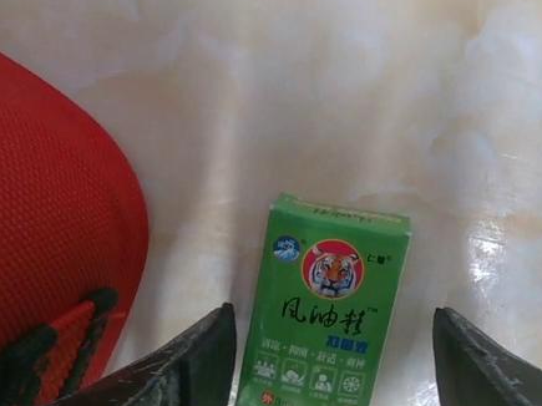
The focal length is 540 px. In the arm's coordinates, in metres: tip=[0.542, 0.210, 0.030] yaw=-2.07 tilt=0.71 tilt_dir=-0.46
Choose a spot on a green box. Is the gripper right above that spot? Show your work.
Green box: at (324, 315)
Spot straight below the gripper: (333, 316)
Offset right in the image ≈ -0.001 m
Offset up in the image ≈ 0.004 m
Image right, in the arm's axes = (cos(yaw), sin(yaw)) = (cos(-2.07), sin(-2.07)) = (-0.479, -0.878)
Image up, in the arm's axes = (-sin(yaw), cos(yaw)) = (0.878, -0.479)
Move = offset right · image right + offset up · image up = -0.001 · (-0.479, -0.878) + 0.004 · (0.878, -0.479) = (0.004, -0.001) m
New position = tip + move = (0.542, 0.210) + (0.004, -0.001) = (0.546, 0.209) m
Distance to move = √(0.004² + (-0.001)²) = 0.004 m
Lined up (within 0.02 m)? 0.004 < 0.02, so yes
